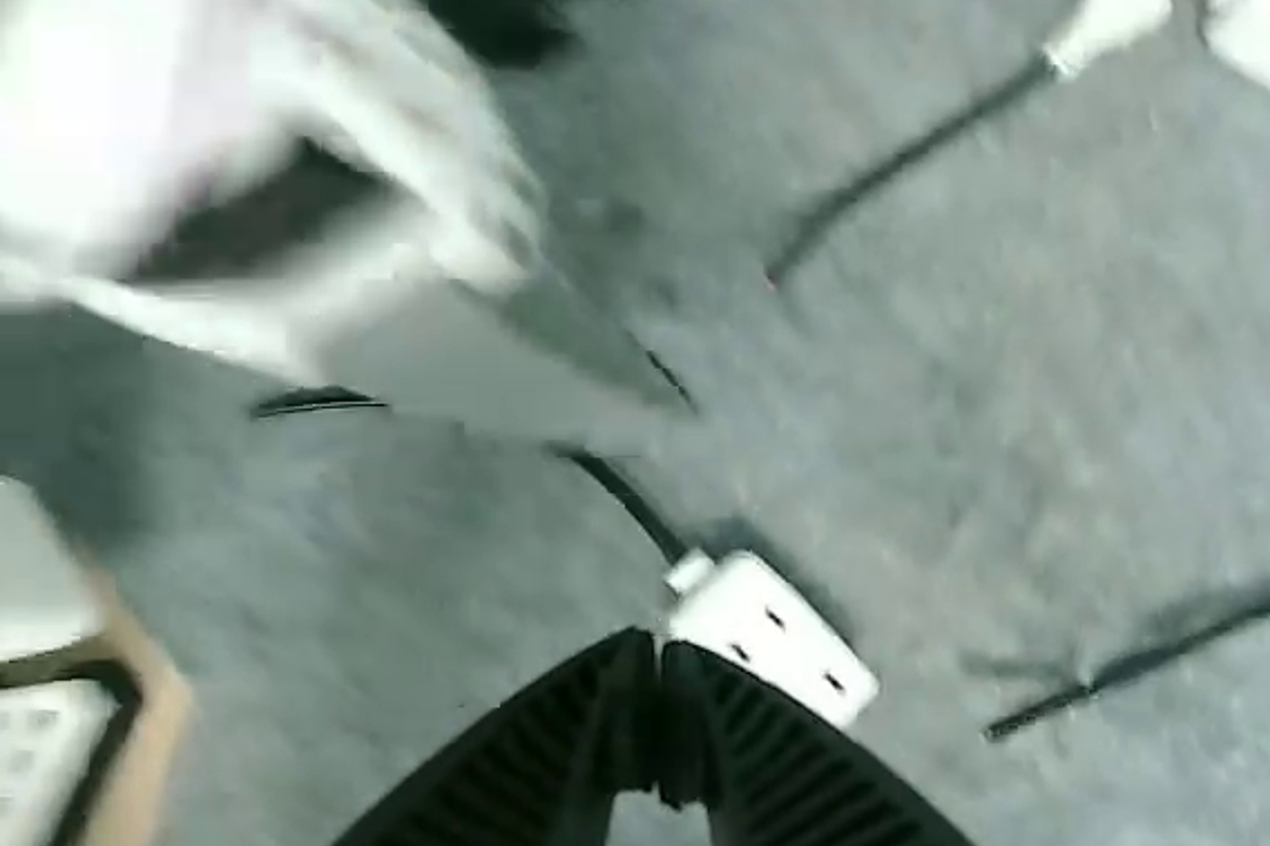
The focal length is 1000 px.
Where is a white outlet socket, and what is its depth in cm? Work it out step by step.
Pixel: (771, 639)
Opposite edges: (670, 573), (878, 684)
Size in the image = sqrt((878 - 670)**2 + (684 - 573)**2) = 236 px
Real size ~ 5.9 cm
Distance = focal length * real size / size in the image = 1000 * 5.9 / 236 = 25.0 cm
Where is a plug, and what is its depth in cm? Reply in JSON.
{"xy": [1110, 7], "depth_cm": 29.5}
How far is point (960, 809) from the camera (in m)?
0.26
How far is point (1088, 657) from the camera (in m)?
0.27
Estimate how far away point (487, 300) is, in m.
0.12
